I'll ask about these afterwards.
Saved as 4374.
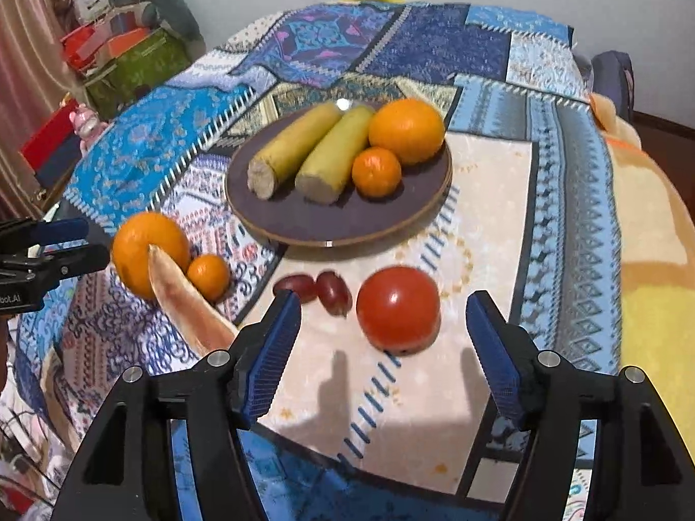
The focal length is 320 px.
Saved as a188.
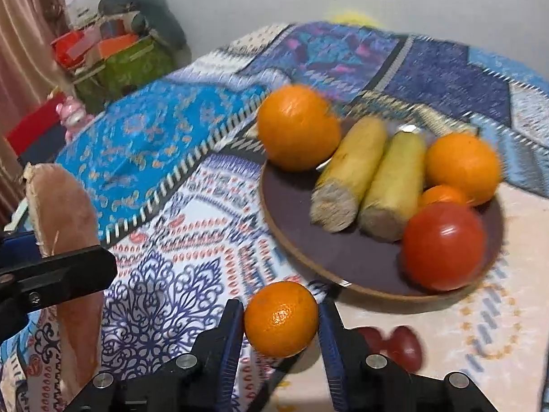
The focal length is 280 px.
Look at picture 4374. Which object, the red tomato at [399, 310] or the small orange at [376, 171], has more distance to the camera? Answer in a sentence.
The small orange lies farther out.
